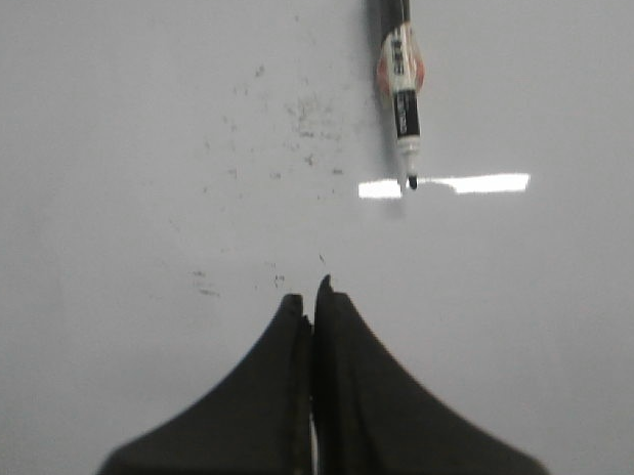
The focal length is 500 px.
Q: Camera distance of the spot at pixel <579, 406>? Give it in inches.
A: 12.8
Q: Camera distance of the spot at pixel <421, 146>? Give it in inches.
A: 12.8
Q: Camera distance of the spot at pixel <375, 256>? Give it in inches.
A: 12.9
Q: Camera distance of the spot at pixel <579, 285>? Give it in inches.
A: 12.8
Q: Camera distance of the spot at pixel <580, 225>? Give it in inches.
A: 12.7
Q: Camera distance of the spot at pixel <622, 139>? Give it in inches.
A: 12.6
